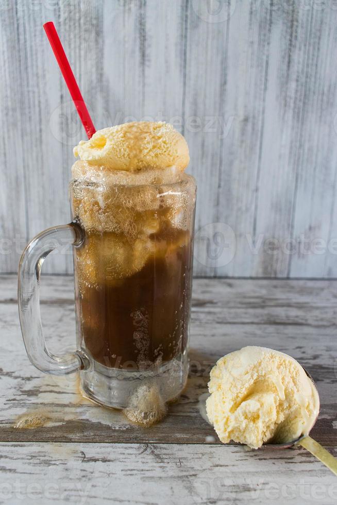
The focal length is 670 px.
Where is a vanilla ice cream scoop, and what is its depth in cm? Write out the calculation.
Pixel: (135, 148)
Opposite edges: (73, 149), (187, 147)
Span in pixels = sqrt((187 - 73)^2 + (149 - 147)^2) = 114 px
True span: about 7.6 cm
Distance from the camera = focal length * true span / span in pixels = 670 * 7.6 / 114 = 44.7 cm
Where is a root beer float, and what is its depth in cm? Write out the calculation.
Pixel: (134, 247)
Opposite edges: (132, 123), (136, 371)
Span in pixels = sqrt((136 - 132)^2 + (371 - 123)^2) = 248 px
True span: about 17.0 cm
Distance from the camera = focal length * true span / span in pixels = 670 * 17.0 / 248 = 45.9 cm
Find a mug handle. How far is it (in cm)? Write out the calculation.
Pixel: (33, 299)
Opposite edges: (43, 231), (44, 372)
Span in pixels = sqrt((44 - 43)^2 + (372 - 231)^2) = 141 px
True span: about 9.8 cm
Distance from the camera = focal length * true span / span in pixels = 670 * 9.8 / 141 = 46.6 cm
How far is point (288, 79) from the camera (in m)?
0.689
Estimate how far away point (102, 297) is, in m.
0.467
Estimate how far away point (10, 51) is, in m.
0.678
